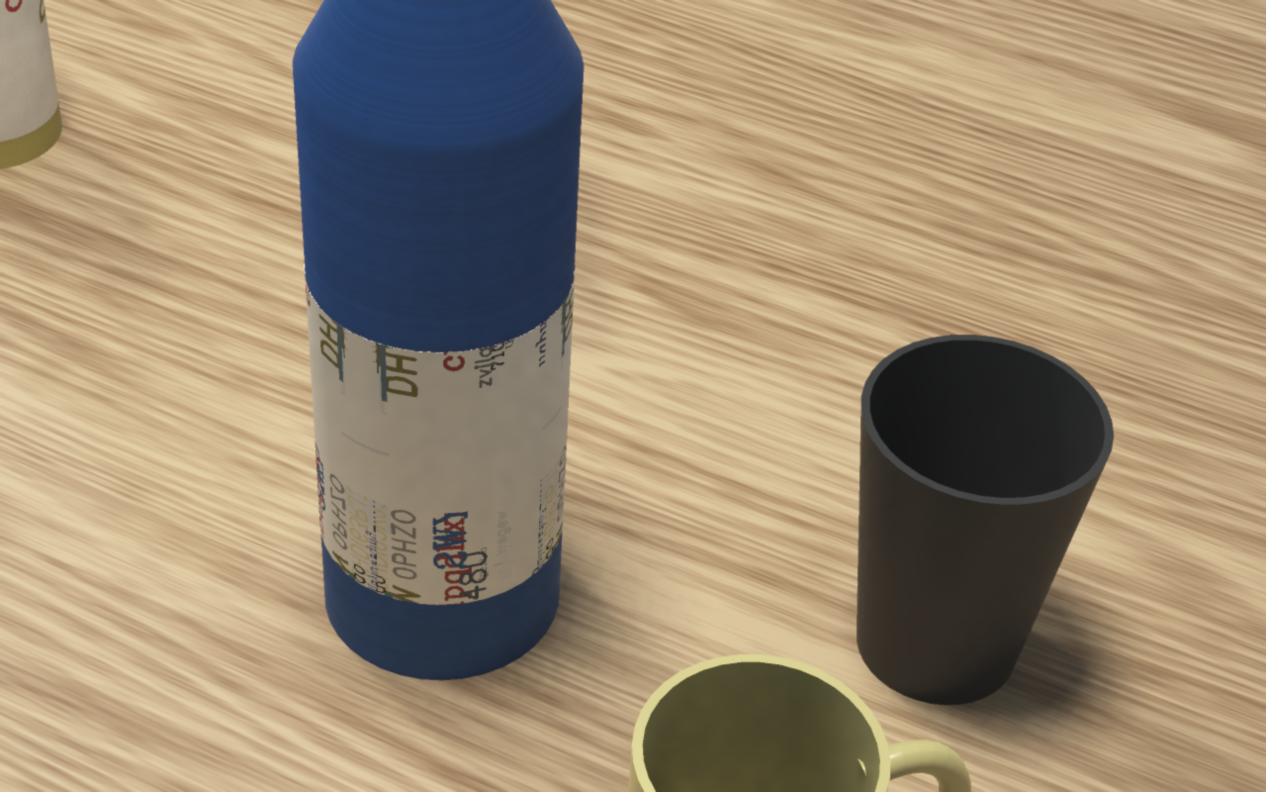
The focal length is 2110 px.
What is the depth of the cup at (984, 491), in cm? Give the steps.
Actual span ≈ 13.2 cm
Edges: (981, 698), (988, 336)
Span in the image = √((988 - 981)² + (698 - 336)²) = 362 px
Distance from the camera = focal length · actual span / span in the image = 2110 · 13.2 / 362 = 76.9 cm
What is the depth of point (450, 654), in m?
0.75
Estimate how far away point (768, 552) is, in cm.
81.8
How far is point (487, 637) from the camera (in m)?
0.75
